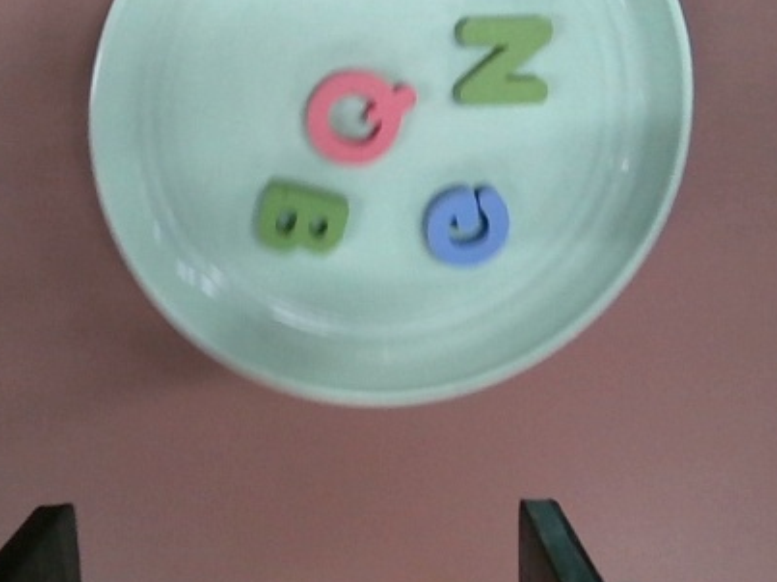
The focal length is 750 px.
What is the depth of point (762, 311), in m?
0.31
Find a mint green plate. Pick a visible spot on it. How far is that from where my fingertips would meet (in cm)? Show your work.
Where the fingertips would meet: at (298, 513), depth ≈ 16.4 cm
Mint green plate: at (209, 27), depth ≈ 24.6 cm
Forward = object depth - fingertip depth = 24.6 - 16.4 = 8.2 cm
Right of the fingertips ≈ -3.5 cm
Down from the fingertips ≈ -13.1 cm
Distance = sqrt(forward^2 + right^2 + down^2) = sqrt(8.2^2 + (-3.5)^2 + (-13.1)^2) = 15.8 cm
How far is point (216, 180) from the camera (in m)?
0.27
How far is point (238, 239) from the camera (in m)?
0.27
